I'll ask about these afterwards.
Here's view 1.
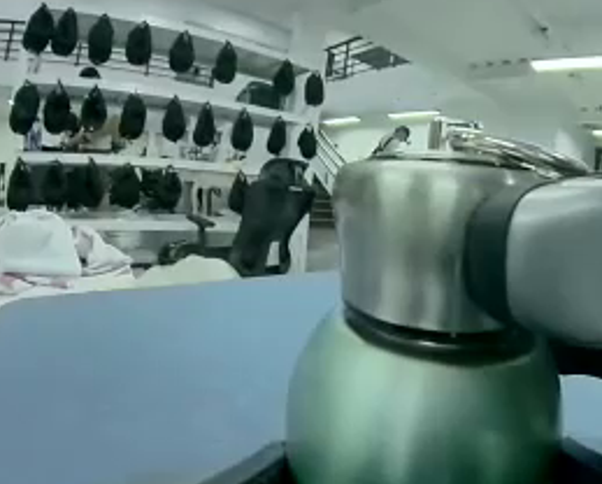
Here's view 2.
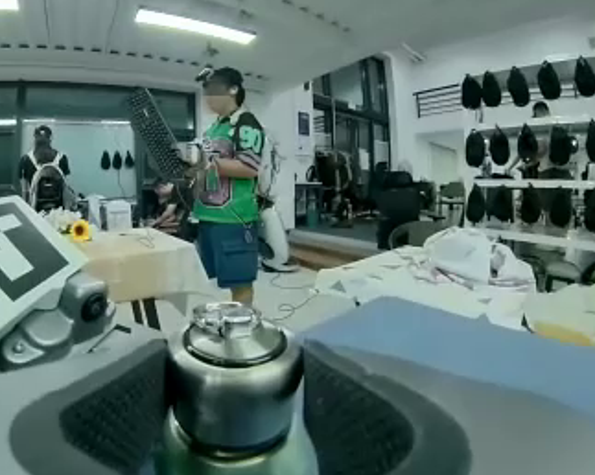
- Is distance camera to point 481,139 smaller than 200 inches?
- yes
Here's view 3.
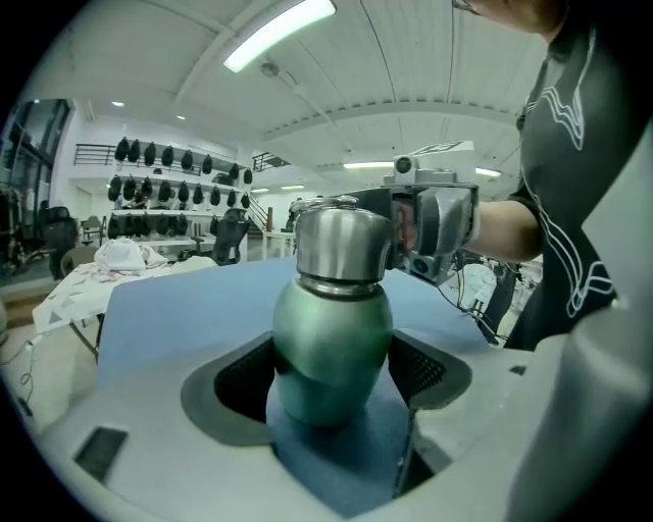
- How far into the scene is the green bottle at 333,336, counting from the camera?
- 3.0 inches
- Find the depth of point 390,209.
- 5.6 inches
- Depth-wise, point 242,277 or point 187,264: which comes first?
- point 242,277
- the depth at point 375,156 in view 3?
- 127.4 inches
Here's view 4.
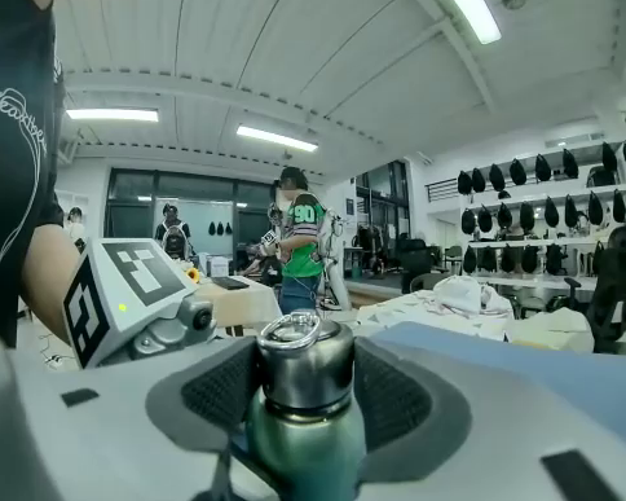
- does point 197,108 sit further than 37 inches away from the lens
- yes
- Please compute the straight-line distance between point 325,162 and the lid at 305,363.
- 166.7 inches
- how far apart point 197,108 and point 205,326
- 117.0 inches
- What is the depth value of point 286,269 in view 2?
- 128.8 inches
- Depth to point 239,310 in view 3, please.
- 8.3 inches
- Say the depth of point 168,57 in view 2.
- 119.2 inches
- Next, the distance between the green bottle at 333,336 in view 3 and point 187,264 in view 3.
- 86.2 inches
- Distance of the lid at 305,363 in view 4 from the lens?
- 3.3 inches
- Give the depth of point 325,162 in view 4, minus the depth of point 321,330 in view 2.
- 136.8 inches
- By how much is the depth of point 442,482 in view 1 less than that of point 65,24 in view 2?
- 65.2 inches
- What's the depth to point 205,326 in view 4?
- 5.4 inches
